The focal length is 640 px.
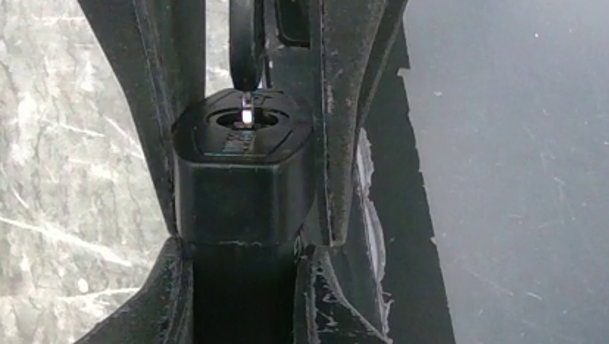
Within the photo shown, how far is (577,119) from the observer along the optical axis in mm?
579

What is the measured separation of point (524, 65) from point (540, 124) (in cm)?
5.9

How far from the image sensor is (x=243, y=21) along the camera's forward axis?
126mm

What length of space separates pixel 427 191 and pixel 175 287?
41.3 centimetres

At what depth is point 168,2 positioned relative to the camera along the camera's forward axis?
0.421 feet

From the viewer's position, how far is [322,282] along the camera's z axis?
0.363 ft

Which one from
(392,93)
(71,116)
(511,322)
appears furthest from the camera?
(392,93)

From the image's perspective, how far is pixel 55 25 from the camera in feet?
1.52

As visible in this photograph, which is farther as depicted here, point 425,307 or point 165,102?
point 425,307

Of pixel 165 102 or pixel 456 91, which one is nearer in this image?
pixel 165 102

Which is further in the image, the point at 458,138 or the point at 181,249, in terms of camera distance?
the point at 458,138

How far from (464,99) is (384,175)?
112 mm

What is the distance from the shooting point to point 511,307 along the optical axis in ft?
1.60

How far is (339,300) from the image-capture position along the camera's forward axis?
0.10 meters

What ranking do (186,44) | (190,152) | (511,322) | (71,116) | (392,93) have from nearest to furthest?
(190,152)
(186,44)
(71,116)
(511,322)
(392,93)

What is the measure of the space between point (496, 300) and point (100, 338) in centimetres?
44.4

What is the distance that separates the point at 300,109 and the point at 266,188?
2.6 cm

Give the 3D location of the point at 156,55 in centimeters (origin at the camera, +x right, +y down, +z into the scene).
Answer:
(-2.9, -2.3, 12.4)

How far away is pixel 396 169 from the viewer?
19.70 inches

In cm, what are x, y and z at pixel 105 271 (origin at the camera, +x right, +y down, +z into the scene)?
(-13.1, 6.5, 41.1)

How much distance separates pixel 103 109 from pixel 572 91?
16.35 inches

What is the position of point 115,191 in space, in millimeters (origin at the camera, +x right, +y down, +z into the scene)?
(-130, 14, 431)

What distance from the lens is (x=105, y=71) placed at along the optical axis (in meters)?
0.46
